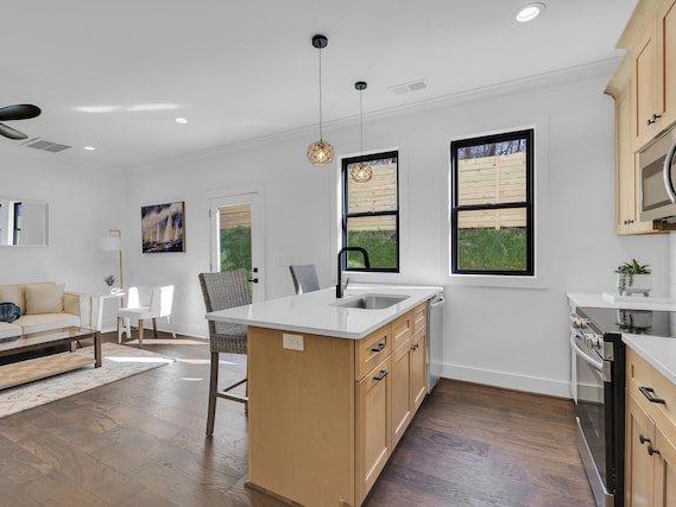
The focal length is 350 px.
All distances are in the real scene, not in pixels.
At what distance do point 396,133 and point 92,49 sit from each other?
8.96ft

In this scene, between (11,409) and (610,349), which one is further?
(11,409)

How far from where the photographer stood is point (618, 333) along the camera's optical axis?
1.53 meters

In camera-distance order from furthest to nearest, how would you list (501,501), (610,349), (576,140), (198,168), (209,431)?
1. (198,168)
2. (576,140)
3. (209,431)
4. (501,501)
5. (610,349)

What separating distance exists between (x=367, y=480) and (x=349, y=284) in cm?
236

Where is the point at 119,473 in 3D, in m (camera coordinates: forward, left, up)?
(2.01, 1.27, -1.28)

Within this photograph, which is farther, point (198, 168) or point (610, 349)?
point (198, 168)

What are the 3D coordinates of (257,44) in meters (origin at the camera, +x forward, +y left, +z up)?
(2.51, 0.59, 1.51)

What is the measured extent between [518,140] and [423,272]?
5.00 feet

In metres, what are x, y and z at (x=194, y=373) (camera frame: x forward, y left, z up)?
(3.67, 1.53, -1.27)

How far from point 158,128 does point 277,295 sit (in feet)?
8.24

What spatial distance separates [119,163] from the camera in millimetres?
5718

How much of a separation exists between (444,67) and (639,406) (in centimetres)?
263

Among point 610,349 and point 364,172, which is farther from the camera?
point 364,172

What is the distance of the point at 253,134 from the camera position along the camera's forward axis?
448 cm

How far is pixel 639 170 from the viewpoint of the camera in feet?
7.20

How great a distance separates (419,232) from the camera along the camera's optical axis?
3640 millimetres

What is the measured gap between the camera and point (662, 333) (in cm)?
152

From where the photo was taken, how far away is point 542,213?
312 cm

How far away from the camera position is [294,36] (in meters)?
2.43

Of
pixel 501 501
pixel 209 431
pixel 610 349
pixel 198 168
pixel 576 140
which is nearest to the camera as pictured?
pixel 610 349

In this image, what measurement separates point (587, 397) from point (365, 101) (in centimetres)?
300

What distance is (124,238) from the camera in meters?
6.04
